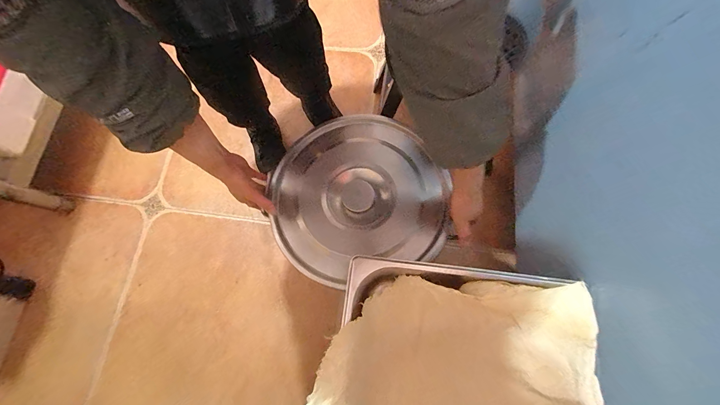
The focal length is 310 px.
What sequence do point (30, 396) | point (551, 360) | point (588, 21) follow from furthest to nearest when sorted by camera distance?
point (30, 396)
point (588, 21)
point (551, 360)

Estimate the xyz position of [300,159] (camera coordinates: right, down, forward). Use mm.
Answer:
(-127, -93, 672)

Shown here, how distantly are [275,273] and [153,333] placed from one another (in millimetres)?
371

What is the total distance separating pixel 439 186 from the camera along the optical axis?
2.007 feet

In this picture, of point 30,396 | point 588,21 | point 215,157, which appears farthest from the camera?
point 30,396

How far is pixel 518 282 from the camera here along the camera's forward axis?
415mm

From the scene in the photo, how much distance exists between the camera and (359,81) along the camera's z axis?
1.072 metres

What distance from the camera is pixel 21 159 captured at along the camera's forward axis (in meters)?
0.810

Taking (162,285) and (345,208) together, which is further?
(162,285)

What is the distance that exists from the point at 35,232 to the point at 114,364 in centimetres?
46.6

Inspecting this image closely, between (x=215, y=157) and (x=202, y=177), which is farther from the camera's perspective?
(x=202, y=177)

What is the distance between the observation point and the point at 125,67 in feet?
1.063

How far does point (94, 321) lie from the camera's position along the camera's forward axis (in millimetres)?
858

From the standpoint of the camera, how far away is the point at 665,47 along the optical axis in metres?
0.452

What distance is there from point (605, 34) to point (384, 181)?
460 mm

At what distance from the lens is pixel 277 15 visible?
45.7 centimetres

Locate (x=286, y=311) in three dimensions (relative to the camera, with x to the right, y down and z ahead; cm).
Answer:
(-19.4, 28.8, 82.1)

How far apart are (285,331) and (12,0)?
74.9 centimetres

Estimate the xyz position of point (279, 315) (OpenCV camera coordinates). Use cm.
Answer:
(-21.3, 29.7, 82.2)

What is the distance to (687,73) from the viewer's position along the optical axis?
422 millimetres

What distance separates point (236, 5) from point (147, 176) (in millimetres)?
705

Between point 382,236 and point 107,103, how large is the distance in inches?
22.08
